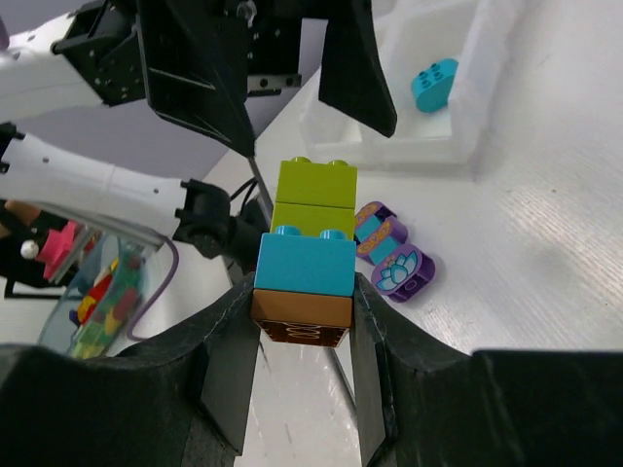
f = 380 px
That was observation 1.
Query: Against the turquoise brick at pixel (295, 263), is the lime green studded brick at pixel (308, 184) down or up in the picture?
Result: Up
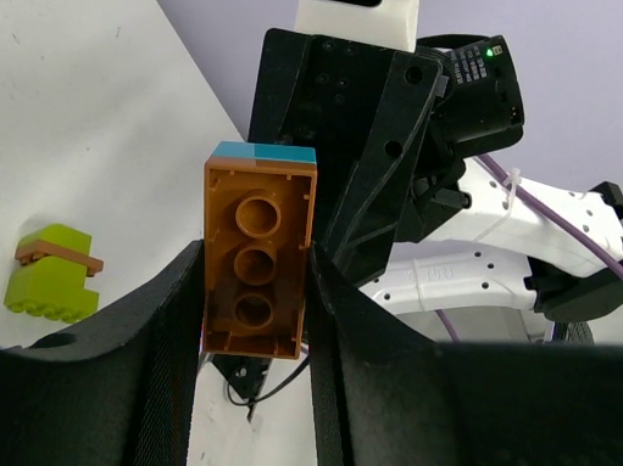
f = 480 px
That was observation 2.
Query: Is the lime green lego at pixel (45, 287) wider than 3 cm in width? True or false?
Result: True
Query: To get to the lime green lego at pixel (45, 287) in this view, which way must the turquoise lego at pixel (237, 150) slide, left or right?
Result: Left
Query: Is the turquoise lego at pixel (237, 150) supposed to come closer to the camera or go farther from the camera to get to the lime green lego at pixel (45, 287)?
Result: Farther
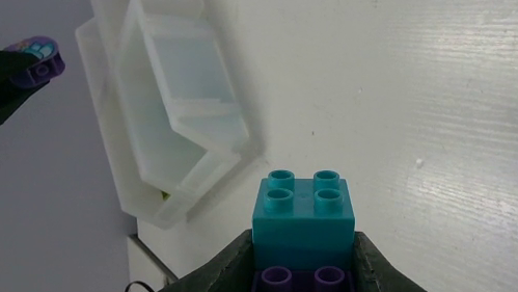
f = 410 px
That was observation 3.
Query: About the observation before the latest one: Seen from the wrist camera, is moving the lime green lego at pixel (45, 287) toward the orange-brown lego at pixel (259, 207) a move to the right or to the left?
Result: Right
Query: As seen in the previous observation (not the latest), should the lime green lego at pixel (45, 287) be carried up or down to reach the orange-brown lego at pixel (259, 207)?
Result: Up
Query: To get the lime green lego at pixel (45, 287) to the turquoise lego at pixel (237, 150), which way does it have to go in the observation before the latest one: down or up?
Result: Up
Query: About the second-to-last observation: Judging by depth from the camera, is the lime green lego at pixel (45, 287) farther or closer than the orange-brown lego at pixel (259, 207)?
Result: Farther
